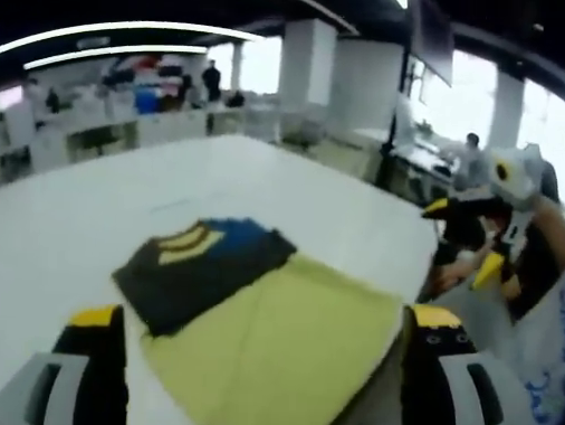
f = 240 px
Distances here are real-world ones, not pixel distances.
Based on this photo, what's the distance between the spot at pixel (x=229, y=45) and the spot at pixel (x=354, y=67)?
3058 mm.

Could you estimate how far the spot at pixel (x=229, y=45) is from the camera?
4701 mm.

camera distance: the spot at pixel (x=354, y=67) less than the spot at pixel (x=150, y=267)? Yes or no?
No.

